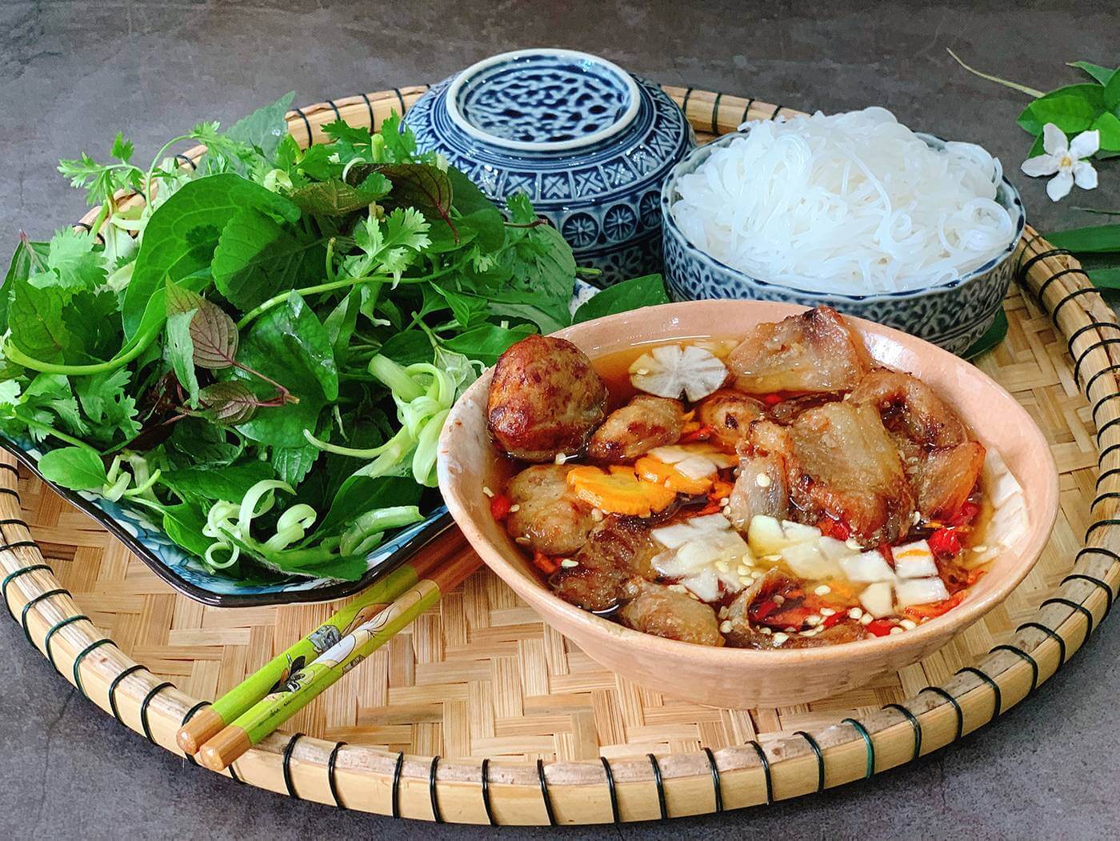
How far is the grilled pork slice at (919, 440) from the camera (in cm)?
36.1
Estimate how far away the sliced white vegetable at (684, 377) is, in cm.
39.4
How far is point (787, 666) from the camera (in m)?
0.332
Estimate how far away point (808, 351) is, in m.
0.385
